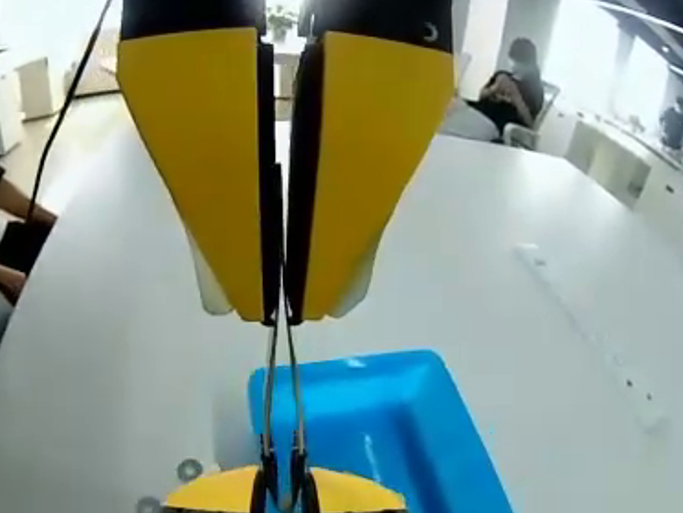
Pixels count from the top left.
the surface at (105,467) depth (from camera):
17.8 centimeters.
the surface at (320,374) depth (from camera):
21.6 centimeters.
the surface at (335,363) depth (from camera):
21.9 centimeters.
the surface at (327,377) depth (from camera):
21.8 centimeters.
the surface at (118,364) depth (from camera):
24.3 centimeters.
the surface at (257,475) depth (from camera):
9.2 centimeters.
